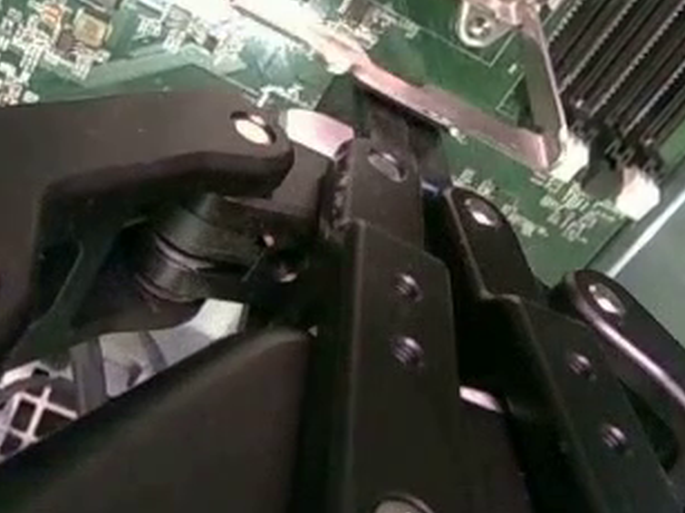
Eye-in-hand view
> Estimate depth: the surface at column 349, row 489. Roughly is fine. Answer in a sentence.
From where the picture was taken, the surface at column 349, row 489 is about 7 cm away.
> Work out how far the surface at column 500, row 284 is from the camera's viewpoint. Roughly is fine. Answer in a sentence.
The distance from the camera to the surface at column 500, row 284 is 12 cm.
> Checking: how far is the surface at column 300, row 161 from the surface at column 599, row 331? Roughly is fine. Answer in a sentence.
The surface at column 300, row 161 and the surface at column 599, row 331 sit about 5 cm from each other.
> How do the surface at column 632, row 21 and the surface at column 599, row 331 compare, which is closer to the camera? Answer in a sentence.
In the comparison between the surface at column 632, row 21 and the surface at column 599, row 331, the closer to the camera is the surface at column 599, row 331.
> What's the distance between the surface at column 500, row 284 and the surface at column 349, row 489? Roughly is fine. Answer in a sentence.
The actual distance between the surface at column 500, row 284 and the surface at column 349, row 489 is close to 6 cm.
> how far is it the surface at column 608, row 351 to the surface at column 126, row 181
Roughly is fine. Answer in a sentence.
The surface at column 608, row 351 and the surface at column 126, row 181 sit about 7 cm from each other.
